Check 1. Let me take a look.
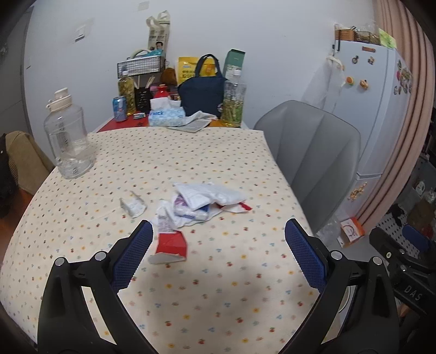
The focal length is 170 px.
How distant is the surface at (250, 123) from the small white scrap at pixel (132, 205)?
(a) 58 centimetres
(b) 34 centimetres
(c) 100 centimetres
c
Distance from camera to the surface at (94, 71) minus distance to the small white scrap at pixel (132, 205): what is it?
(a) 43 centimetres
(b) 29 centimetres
a
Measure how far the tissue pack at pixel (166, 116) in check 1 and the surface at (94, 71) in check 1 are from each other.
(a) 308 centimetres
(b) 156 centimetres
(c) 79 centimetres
c
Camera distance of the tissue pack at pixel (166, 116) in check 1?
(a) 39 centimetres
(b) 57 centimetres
b
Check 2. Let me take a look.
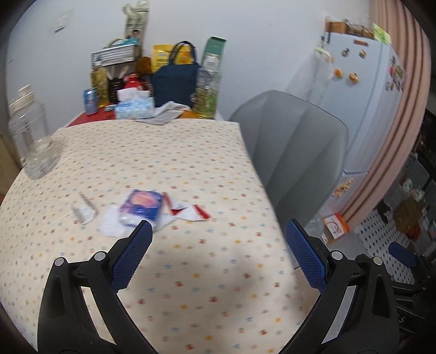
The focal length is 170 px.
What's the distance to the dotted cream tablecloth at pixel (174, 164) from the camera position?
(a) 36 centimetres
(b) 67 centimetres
a
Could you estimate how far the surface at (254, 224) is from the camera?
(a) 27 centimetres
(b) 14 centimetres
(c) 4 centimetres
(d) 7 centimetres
a
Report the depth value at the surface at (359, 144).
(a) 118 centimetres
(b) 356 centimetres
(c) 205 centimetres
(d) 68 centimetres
d
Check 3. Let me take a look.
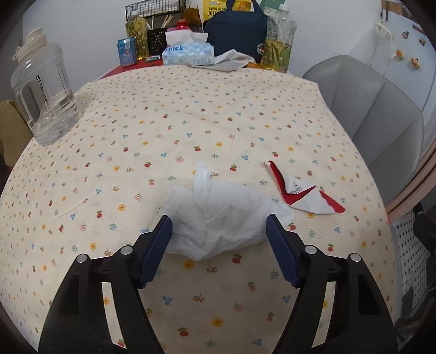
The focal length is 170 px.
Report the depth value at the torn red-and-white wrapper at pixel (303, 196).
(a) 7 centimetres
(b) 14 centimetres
b
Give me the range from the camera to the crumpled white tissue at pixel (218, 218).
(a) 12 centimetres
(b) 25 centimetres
a
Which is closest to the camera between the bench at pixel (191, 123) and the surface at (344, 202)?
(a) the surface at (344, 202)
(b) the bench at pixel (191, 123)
a
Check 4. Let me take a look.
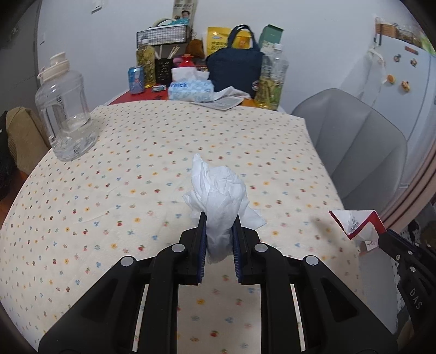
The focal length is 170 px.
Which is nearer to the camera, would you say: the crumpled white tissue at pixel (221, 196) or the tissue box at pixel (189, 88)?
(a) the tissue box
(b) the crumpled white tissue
b
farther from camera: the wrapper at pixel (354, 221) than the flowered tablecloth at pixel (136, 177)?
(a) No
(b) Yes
a
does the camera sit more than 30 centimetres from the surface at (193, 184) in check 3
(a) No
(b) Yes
a
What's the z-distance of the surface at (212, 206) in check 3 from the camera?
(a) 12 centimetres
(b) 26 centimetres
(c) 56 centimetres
a
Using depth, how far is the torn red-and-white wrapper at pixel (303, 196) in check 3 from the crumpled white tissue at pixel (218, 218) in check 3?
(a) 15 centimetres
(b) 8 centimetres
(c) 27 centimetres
b
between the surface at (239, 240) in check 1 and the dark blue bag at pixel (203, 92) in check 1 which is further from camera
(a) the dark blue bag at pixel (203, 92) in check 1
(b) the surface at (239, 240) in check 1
a
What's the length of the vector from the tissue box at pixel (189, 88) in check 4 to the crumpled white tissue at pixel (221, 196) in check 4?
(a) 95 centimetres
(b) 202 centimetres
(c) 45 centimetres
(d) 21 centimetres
c
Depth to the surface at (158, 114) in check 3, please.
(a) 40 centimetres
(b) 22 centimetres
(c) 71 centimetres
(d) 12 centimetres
b
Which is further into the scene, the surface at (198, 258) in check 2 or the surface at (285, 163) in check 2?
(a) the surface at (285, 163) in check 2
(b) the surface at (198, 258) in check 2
a
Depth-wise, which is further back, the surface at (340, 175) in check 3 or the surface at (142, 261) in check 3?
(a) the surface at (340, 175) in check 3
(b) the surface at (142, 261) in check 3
a
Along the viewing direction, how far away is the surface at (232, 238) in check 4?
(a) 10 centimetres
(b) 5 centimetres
a
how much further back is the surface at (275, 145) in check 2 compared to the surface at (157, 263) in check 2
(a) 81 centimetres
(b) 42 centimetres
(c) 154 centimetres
b
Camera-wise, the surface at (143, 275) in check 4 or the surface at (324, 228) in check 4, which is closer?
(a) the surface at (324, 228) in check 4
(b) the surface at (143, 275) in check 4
b
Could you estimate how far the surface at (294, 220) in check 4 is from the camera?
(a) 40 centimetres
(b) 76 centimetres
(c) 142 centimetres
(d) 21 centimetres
d
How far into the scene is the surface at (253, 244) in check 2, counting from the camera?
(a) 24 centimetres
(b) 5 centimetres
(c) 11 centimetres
a
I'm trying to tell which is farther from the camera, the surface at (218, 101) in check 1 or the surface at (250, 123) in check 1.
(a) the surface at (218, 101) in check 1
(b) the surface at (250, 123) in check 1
b
